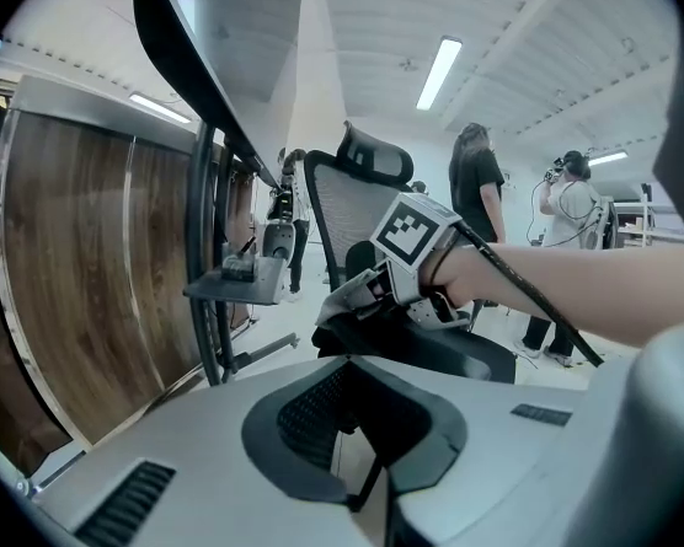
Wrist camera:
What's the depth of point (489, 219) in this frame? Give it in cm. Roughly 80.1 centimetres
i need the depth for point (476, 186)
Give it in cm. Roughly 79.0 centimetres
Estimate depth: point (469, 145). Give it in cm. Roughly 77.3 centimetres
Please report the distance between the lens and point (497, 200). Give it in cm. Roughly 73.7 centimetres
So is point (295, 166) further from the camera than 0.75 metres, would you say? Yes
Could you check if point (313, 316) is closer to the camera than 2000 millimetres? Yes
